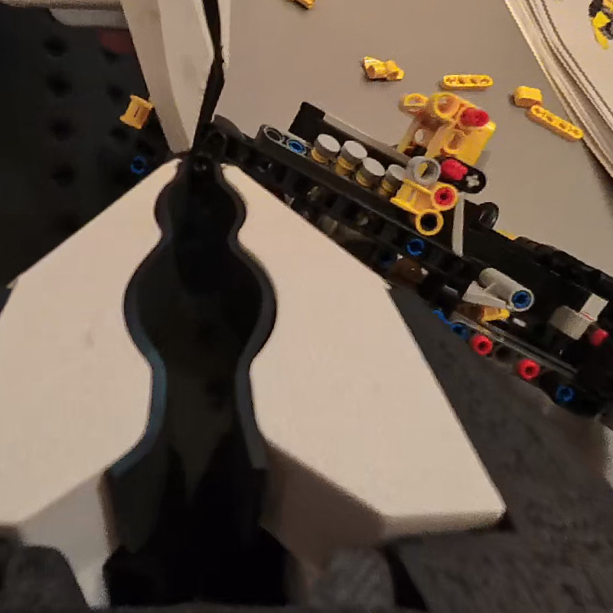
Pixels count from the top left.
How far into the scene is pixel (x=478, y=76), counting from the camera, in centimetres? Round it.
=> Roughly 35 cm.
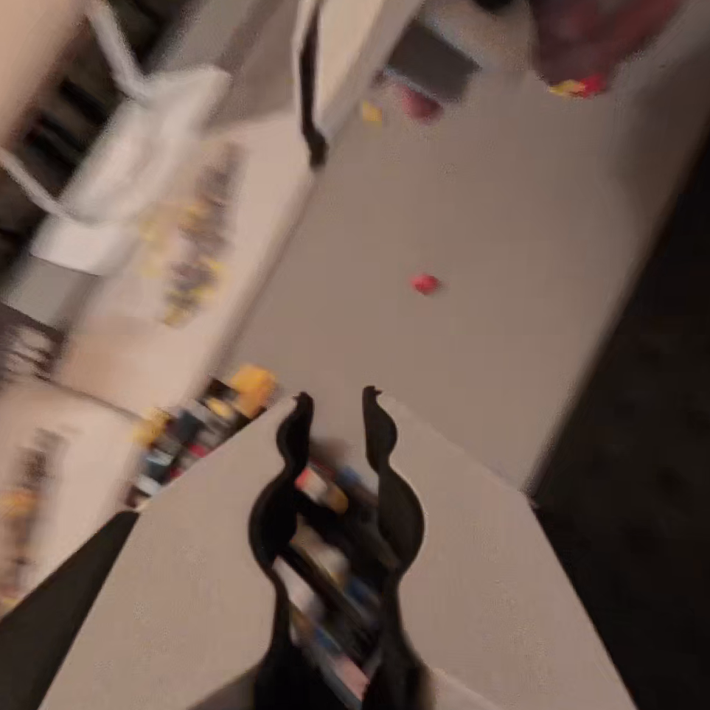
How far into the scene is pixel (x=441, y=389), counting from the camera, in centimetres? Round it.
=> Roughly 27 cm.
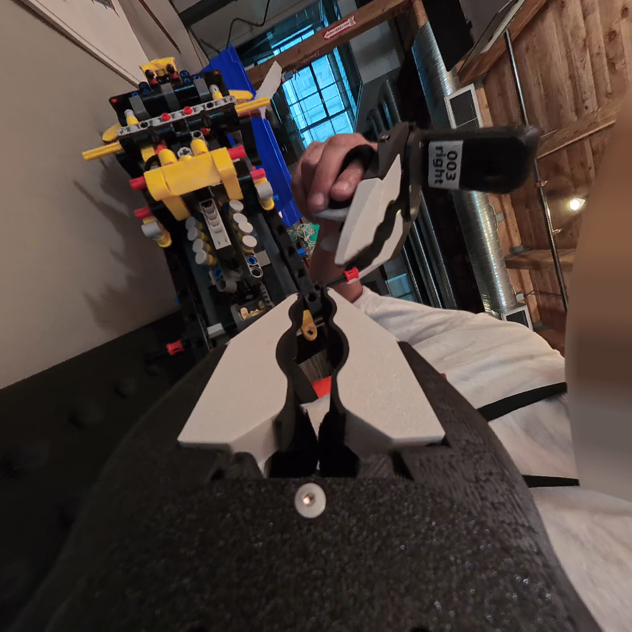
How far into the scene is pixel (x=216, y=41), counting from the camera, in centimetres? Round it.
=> Roughly 434 cm.
